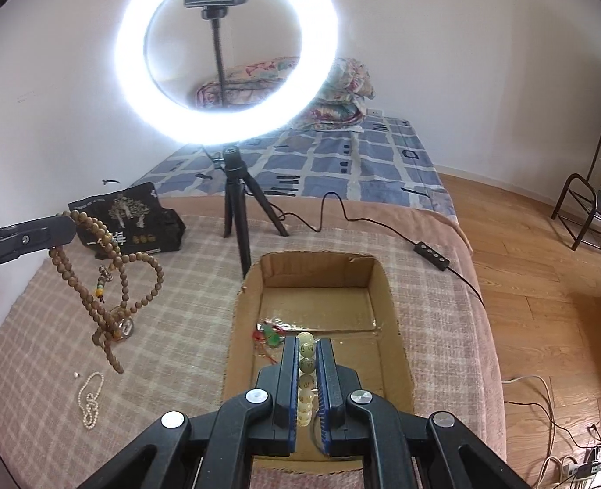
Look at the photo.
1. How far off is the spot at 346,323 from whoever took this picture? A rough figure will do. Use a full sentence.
In camera coordinates, the spot at 346,323 has a depth of 34 cm.
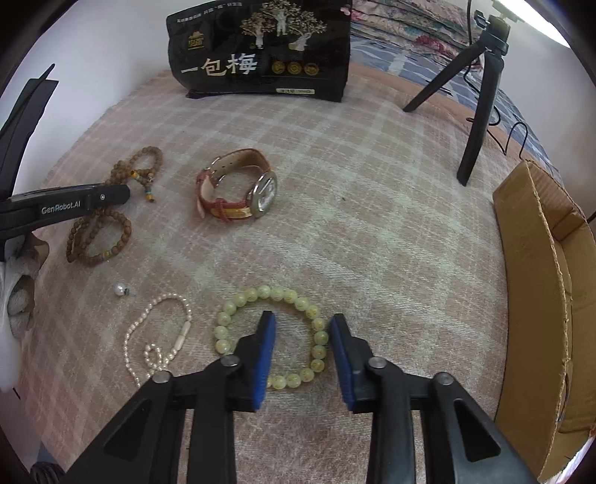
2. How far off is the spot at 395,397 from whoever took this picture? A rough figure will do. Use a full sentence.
In camera coordinates, the spot at 395,397 has a depth of 6 cm.
